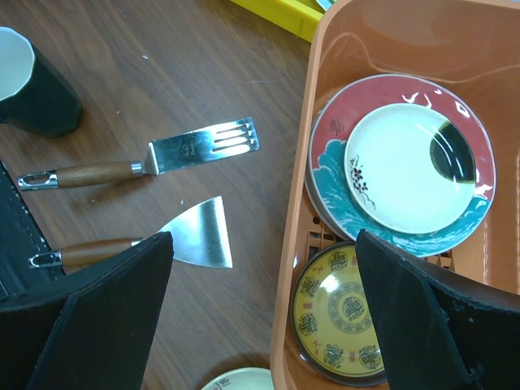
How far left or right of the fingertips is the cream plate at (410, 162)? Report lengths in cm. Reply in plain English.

The TCP must translate sideways to align with the cream plate at (410, 162), by 17 centimetres right.

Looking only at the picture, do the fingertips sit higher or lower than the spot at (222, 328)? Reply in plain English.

The fingertips are higher in the picture.

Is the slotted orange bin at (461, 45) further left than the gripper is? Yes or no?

no

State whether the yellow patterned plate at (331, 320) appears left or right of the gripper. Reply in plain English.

Aligning the TCP with the yellow patterned plate at (331, 320) requires a shift to the right.

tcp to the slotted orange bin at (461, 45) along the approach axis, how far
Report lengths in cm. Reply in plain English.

The axial distance from the jaws to the slotted orange bin at (461, 45) is 25 centimetres.

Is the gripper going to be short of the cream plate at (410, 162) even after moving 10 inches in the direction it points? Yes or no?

no

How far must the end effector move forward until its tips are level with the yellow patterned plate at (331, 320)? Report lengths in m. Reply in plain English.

Counting only the direction the gripper points, the yellow patterned plate at (331, 320) is ahead of the jaw tips by 0.04 metres.

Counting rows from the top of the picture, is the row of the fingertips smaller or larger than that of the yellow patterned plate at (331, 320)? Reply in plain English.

The row number is smaller for the fingertips.

